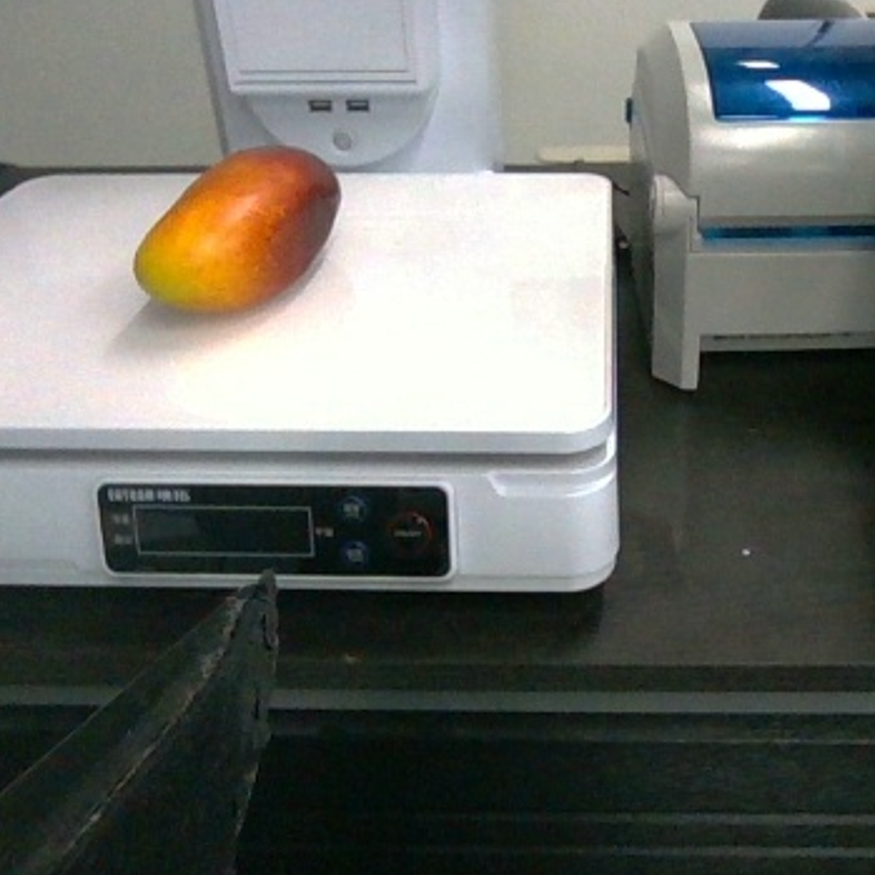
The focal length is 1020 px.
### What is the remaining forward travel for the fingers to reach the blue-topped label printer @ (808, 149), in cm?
That'd be 40.5 centimeters.

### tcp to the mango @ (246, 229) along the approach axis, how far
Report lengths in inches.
12.5 inches along the approach axis.

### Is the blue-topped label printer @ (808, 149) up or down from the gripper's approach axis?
It's down in the gripper's frame.

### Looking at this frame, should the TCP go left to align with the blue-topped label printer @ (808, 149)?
no

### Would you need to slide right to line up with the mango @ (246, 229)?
no

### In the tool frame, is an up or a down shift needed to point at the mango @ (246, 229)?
It's down.

